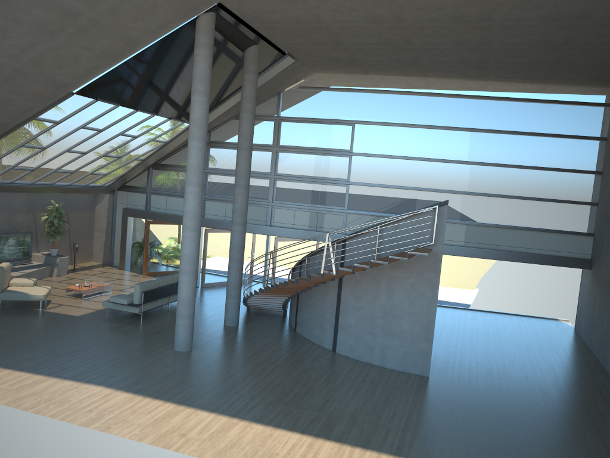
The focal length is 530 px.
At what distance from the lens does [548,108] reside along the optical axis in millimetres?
15280

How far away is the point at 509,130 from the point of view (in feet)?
50.5

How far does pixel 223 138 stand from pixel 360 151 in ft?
15.2

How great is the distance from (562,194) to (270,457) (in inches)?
479

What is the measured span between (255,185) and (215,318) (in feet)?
16.7

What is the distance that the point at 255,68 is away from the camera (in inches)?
503

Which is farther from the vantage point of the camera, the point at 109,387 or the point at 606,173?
the point at 606,173

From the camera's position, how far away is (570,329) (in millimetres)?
16167

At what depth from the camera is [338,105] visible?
53.4 ft

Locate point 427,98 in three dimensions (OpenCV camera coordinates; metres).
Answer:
(3.65, -3.88, 15.75)

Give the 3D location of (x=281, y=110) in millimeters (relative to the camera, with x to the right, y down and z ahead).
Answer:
(-748, -3776, 16783)

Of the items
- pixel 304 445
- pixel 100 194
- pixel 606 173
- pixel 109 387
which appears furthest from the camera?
pixel 100 194

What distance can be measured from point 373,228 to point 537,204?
7.01 m

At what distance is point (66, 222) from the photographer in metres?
17.9

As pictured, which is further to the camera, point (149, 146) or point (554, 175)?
point (149, 146)

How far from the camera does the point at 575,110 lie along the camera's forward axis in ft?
49.8

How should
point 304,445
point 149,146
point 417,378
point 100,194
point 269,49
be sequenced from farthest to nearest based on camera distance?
point 100,194 → point 149,146 → point 269,49 → point 417,378 → point 304,445

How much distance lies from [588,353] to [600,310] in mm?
1162

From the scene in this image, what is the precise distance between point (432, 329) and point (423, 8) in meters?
6.21

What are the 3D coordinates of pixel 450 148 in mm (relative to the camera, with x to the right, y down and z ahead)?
(4318, -2403, 15726)

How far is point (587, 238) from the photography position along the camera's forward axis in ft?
50.3

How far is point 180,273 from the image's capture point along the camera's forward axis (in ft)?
36.0

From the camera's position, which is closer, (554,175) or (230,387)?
(230,387)
